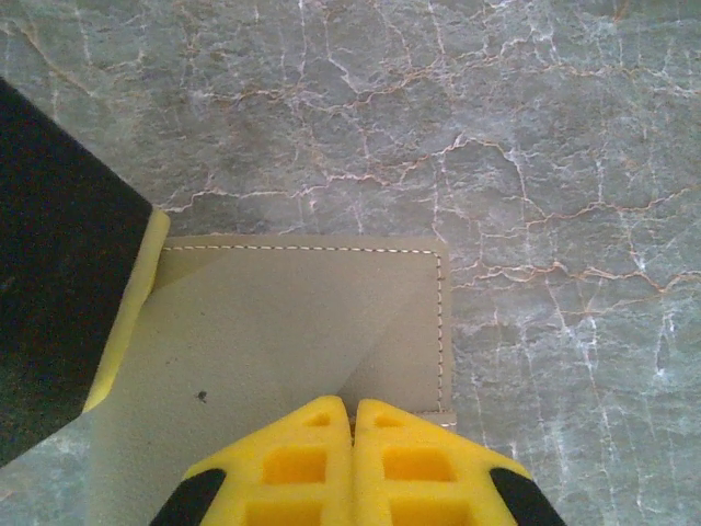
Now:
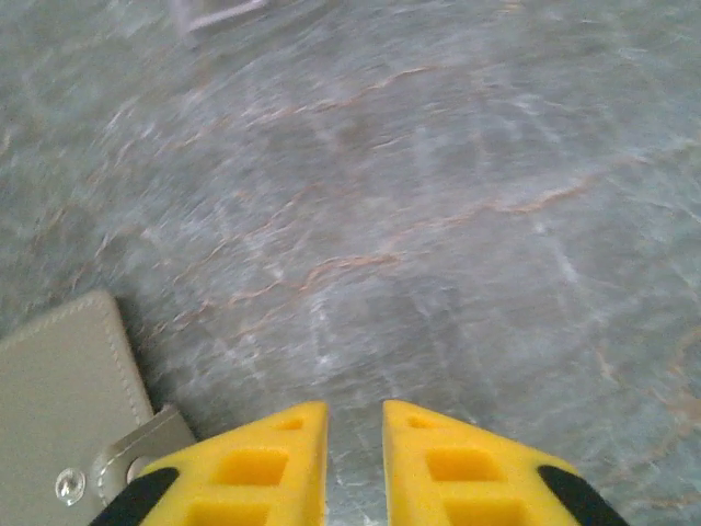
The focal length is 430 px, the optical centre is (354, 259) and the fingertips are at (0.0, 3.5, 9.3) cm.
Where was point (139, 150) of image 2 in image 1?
[528, 54]
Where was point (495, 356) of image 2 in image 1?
out of view
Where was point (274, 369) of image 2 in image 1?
[608, 364]
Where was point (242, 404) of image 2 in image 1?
[563, 391]
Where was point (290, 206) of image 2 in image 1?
[674, 199]
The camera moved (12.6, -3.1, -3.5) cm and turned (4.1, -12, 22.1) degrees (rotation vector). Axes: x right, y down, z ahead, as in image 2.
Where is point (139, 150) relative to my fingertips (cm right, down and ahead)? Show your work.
In image 1: (528, 54)
Lens distortion: small
Corrected for the turn = (528, 54) rotated by (-4.1, 12, -22.1) degrees = (538, 4)
Shift in x = 538 - 139 = 399 px
Pixels from centre = 538 - 354 = 184 px
Depth = (focal length × move right - pixels from centre × move ahead) / shift = (430 × 12.6 - 184 × (-3.5)) / 399 = (5418 - (-644)) / 399 = 6062 / 399 = 15.2 cm
Right of the camera = (x - centre x) × depth / focal length = (139 - 354) × 15.2 / 430 = -7.6 cm
Down from the camera = (y - centre y) × depth / focal length = (150 - 259) × 15.2 / 430 = -3.9 cm
Offset = (right, down, depth) - fingertips = (-7.6, -3.9, 15.2) - (0.0, 3.5, 9.3) = (-7.6, -7.4, 5.9) cm
Between the fingers? no
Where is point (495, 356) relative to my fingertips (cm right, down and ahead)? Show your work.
In image 1: out of view, so can't triangulate
Depth by eye ≈ 12.7 cm
Right of the camera = (x - centre x) × depth / focal length = (495 - 354) × 12.7 / 430 = 4.2 cm
Down from the camera = (y - centre y) × depth / focal length = (356 - 259) × 12.7 / 430 = 2.9 cm
Offset = (right, down, depth) - fingertips = (4.2, 2.9, 12.7) - (0.0, 3.5, 9.3) = (4.2, -0.6, 3.4) cm
Between the fingers? no
